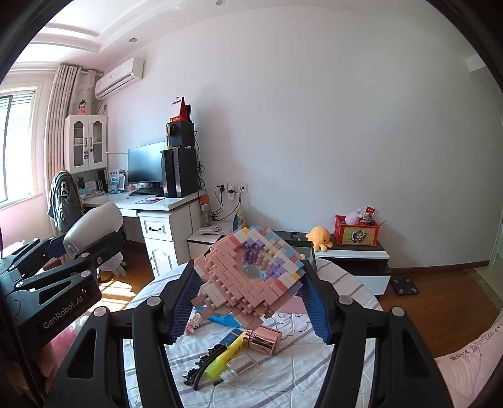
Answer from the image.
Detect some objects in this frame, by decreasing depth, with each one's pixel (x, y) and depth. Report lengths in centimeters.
clear plastic container: [206, 215]; 160.5 cm
computer monitor: [144, 163]; 159.9 cm
black computer tower: [179, 165]; 132.2 cm
orange octopus plush: [320, 236]; 124.3 cm
red toy box: [362, 233]; 123.3 cm
rose gold cylinder: [264, 339]; 25.6 cm
clear plastic container: [242, 367]; 22.5 cm
yellow tube: [213, 371]; 21.3 cm
black hair clip: [193, 376]; 20.3 cm

